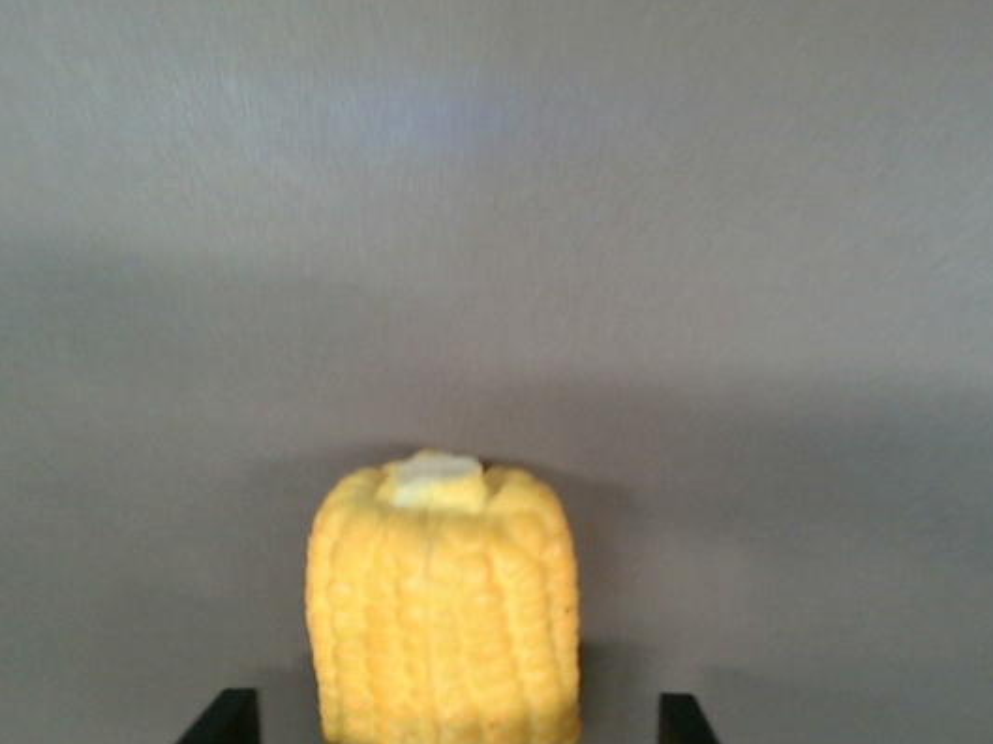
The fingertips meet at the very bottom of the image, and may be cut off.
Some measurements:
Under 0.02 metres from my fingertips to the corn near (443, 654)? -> No
